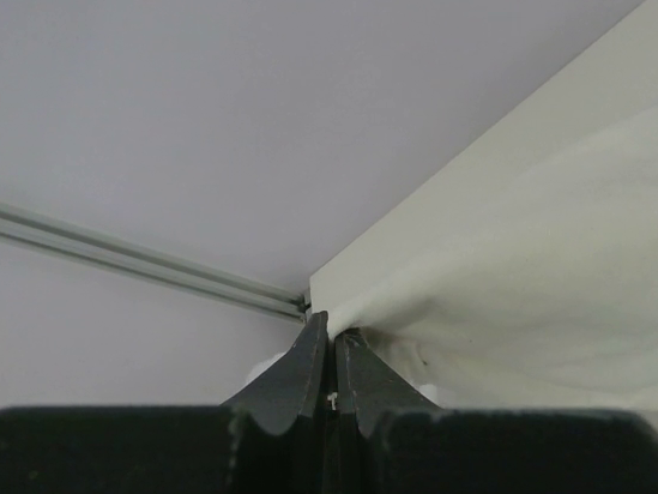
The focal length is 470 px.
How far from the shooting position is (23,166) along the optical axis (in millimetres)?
453

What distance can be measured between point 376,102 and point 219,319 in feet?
1.122

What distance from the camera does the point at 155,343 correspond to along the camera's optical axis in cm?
54.1

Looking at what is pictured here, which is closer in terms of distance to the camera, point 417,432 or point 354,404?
point 417,432

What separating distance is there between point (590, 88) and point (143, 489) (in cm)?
45.5

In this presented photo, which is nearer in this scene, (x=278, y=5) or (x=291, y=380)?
(x=291, y=380)

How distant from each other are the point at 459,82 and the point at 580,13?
0.349ft

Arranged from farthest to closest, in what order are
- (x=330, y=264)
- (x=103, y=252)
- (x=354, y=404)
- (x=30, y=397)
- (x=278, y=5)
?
(x=330, y=264), (x=103, y=252), (x=30, y=397), (x=278, y=5), (x=354, y=404)

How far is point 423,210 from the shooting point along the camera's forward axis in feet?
1.695

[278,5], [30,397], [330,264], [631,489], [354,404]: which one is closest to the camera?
[631,489]

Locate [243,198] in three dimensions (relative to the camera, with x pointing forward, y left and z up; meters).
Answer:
(0.522, 0.093, 0.053)

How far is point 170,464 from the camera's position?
0.102 ft

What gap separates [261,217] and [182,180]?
0.100 metres

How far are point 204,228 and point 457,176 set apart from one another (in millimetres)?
289

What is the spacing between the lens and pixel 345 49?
0.396 meters

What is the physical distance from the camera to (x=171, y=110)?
0.426m

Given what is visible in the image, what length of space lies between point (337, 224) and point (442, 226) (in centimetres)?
13.9

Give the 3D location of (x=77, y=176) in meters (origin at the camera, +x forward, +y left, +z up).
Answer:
(0.471, 0.250, 0.069)

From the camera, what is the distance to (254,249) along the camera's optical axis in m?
0.595

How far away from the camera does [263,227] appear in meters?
0.564

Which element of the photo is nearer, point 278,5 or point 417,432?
point 417,432

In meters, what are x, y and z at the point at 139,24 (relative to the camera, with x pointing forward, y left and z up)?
(0.364, 0.144, 0.168)

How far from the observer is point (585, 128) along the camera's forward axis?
1.263 feet
